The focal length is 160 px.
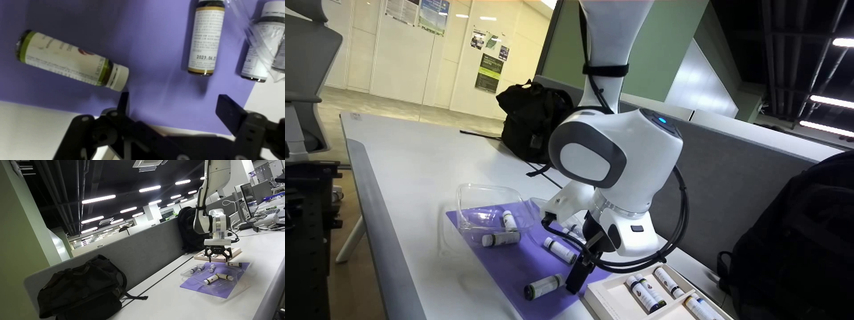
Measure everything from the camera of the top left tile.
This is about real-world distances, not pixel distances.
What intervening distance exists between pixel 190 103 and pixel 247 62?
0.075 meters

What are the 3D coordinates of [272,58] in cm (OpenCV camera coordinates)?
(13.2, -2.3, 16.7)

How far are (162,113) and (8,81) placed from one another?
142 mm

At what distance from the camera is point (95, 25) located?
13.7 centimetres

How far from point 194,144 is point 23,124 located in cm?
14.3

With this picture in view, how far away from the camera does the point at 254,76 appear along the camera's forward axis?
171mm

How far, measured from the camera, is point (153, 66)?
0.160 meters

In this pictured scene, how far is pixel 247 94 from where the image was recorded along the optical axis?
20.1 centimetres

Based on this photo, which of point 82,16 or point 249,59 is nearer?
point 82,16

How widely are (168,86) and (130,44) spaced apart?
0.058 metres

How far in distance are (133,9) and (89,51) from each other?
0.053m

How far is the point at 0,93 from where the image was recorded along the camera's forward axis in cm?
13.2

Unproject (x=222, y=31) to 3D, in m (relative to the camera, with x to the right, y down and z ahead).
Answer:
(0.082, -0.051, 0.169)

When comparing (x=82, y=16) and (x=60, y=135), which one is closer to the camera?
(x=82, y=16)

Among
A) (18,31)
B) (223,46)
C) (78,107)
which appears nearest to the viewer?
(18,31)

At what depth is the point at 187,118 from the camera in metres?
0.187

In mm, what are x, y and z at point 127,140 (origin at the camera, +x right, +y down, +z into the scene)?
(-9, 34, 93)

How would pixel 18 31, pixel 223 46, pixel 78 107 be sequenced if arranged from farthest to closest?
pixel 223 46 → pixel 78 107 → pixel 18 31

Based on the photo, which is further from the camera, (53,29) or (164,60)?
(164,60)

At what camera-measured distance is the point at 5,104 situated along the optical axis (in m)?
0.136

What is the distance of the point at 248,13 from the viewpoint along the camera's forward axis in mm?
171

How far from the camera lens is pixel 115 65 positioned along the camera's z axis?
0.441 feet

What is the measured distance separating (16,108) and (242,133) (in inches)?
6.67
